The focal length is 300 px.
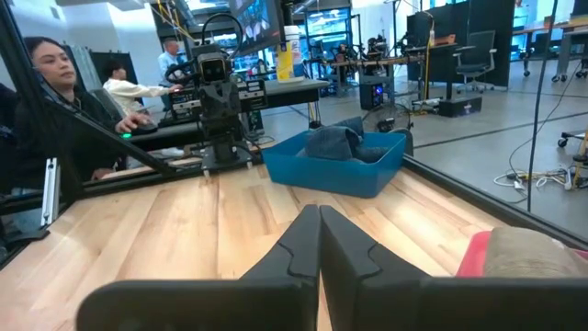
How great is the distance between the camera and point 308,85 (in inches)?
41.45

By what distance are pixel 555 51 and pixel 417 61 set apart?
2.492 metres

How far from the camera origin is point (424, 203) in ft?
1.567

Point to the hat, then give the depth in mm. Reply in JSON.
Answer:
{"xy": [335, 141], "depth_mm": 541}

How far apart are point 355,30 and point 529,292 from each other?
5860 mm

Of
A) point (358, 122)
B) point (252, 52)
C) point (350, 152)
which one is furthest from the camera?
point (252, 52)

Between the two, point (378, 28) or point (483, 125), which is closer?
point (483, 125)

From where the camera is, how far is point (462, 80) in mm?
5053

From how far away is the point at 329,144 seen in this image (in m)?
0.547

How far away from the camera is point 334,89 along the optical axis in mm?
5806

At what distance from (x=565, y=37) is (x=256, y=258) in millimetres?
6017

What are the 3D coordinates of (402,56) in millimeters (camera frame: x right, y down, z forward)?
(1700, -1700, 4545)

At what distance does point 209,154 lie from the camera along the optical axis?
823 mm

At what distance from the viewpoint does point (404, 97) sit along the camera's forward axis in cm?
490.1

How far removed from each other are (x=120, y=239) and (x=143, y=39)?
492.2 cm

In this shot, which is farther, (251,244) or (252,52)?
(252,52)

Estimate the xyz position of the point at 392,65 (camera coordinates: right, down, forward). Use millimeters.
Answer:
(1622, -1637, 4774)

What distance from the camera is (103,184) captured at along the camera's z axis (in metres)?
0.739
